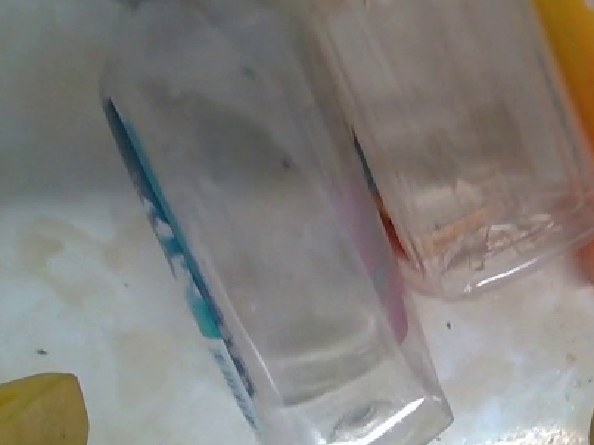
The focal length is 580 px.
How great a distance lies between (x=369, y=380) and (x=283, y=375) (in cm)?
2.2

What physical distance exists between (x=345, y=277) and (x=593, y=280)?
0.302 ft

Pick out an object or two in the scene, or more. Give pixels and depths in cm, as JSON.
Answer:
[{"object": "blue-cap bottle", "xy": [273, 265], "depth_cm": 14.0}, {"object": "green-cap bottle", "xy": [448, 117], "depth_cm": 14.5}]

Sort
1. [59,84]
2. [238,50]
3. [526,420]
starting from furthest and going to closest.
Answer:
[526,420], [59,84], [238,50]

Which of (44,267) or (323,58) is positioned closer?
(323,58)

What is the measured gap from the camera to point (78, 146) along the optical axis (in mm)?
182

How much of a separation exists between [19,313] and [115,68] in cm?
8.7

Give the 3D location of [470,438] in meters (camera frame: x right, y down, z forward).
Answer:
(0.061, 0.075, 0.201)

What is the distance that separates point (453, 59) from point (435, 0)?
0.02 meters

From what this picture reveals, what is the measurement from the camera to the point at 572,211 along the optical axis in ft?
0.48

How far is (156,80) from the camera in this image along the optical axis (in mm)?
137

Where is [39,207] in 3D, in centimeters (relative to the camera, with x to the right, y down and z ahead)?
(-7.8, -0.5, 18.2)

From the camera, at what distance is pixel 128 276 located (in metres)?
0.19

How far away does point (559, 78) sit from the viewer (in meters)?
0.15

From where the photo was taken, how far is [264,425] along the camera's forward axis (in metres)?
0.14

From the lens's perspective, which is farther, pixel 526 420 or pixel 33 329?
pixel 526 420

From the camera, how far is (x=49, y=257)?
0.18m

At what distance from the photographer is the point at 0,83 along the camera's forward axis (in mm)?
179
